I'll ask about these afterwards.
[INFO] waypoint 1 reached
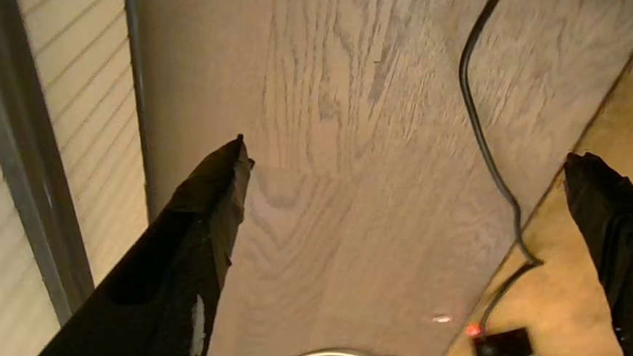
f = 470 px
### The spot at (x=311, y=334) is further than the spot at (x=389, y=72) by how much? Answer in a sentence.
The spot at (x=311, y=334) sits 34.5 cm further back.

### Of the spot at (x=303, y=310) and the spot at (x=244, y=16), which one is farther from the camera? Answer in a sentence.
It would be the spot at (x=303, y=310).

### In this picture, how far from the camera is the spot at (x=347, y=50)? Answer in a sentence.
I'd estimate 46.9 cm.

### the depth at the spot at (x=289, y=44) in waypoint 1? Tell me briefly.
47.1 cm or so.

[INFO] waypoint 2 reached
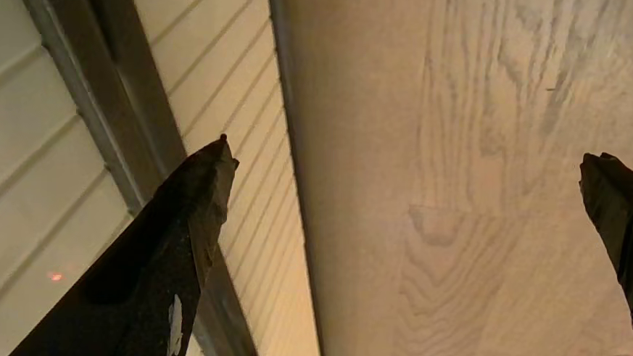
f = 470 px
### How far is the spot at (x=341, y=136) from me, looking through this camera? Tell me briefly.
Estimated at 47.7 cm.

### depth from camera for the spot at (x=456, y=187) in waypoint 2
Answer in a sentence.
The depth is 48.7 cm.

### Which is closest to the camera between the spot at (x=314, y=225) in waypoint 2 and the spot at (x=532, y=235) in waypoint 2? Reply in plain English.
The spot at (x=532, y=235) in waypoint 2, by the look of it.

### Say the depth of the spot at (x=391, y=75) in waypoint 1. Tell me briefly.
Around 48.4 cm.

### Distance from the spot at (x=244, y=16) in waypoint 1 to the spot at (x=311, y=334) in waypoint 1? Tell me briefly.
Looks like 56.6 cm.

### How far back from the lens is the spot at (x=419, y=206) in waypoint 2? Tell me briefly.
Estimated at 51.8 cm.

